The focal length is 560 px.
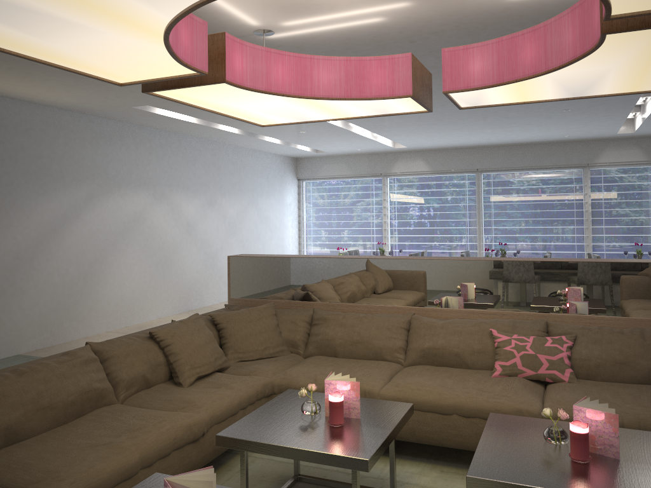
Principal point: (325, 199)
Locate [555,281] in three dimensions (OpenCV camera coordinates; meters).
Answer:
(1.40, 0.49, 3.41)

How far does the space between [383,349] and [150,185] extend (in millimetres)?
4792

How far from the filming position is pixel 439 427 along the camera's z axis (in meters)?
2.82

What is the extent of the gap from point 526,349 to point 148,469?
6.55 ft

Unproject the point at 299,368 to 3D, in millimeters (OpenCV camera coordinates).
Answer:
(-156, 998, 3315)

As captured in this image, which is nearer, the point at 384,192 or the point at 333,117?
the point at 333,117

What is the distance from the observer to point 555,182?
957cm

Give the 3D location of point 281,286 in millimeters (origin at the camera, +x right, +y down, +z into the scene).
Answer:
(-326, 643, 4145)

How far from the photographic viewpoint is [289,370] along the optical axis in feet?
10.9

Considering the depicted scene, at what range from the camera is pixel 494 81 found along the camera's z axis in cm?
264

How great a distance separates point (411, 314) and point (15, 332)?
4.07 meters

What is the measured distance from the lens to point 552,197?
9586 millimetres

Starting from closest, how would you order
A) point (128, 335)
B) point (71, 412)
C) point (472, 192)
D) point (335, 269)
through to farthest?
point (71, 412), point (128, 335), point (335, 269), point (472, 192)

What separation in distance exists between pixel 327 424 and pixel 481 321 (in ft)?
4.41

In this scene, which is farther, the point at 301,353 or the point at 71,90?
the point at 71,90

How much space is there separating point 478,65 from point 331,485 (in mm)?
2131

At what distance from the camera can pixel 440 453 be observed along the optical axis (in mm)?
3053

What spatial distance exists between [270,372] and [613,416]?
6.19 feet

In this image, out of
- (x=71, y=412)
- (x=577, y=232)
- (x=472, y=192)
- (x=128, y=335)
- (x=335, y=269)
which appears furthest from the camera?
(x=472, y=192)

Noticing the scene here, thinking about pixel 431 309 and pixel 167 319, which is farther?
pixel 167 319

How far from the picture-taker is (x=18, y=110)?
5.56 m

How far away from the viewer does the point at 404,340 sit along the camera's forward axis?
347cm

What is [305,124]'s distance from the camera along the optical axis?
23.9 feet
